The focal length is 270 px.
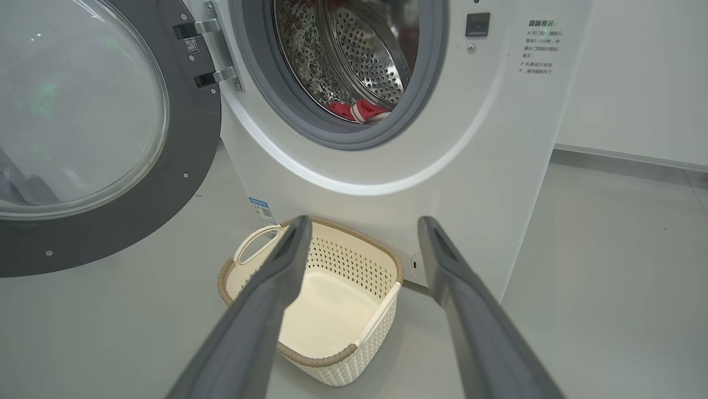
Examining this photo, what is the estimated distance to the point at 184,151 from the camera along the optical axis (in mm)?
438

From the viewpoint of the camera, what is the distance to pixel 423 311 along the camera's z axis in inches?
21.38

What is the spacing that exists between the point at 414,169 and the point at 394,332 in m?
0.309

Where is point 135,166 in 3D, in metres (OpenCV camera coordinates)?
(-0.321, -0.081, 0.391)

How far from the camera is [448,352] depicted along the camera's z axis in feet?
1.553

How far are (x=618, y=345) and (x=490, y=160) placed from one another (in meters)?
0.410

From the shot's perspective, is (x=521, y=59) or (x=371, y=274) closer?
(x=521, y=59)

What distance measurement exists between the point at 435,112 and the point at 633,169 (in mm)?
853

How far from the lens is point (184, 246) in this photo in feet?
2.568

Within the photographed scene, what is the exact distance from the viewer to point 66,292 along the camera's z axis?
67.4 centimetres

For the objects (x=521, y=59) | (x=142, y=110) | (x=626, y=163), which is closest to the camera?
(x=521, y=59)

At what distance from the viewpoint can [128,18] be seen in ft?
1.101

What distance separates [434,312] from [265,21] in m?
0.606

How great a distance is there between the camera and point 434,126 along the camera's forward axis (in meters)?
0.363

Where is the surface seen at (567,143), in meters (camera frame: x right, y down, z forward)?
(0.643, -0.235, 0.798)

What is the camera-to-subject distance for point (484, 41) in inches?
11.13

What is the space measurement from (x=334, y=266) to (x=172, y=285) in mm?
417

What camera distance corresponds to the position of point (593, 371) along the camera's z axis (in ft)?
1.360

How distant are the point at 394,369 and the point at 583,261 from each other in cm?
48.2

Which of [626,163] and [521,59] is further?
[626,163]

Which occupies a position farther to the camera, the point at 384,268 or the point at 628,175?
the point at 628,175

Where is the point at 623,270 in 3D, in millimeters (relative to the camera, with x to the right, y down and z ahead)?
(569, 102, 551)

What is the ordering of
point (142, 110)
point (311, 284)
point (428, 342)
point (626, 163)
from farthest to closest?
point (626, 163), point (311, 284), point (428, 342), point (142, 110)
